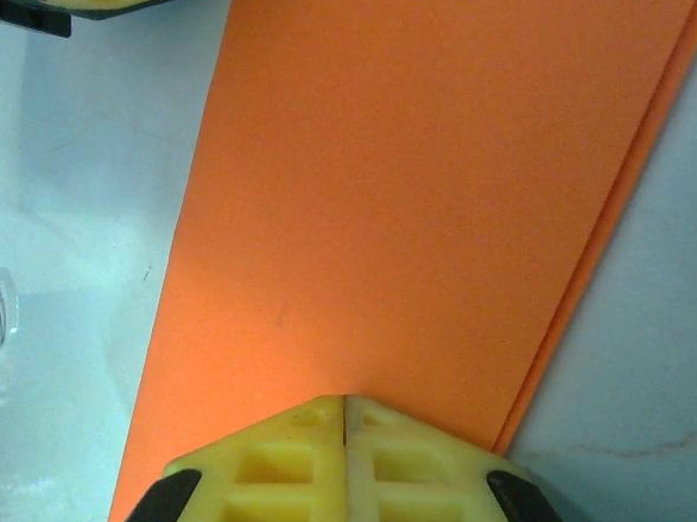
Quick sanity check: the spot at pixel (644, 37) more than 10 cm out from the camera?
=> no
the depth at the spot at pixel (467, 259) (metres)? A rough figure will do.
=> 0.08
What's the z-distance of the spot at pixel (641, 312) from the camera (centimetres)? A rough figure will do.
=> 6
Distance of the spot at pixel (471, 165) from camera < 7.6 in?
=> yes
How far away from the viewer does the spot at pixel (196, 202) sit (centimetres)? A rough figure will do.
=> 13
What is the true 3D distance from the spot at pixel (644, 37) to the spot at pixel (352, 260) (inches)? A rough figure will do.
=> 2
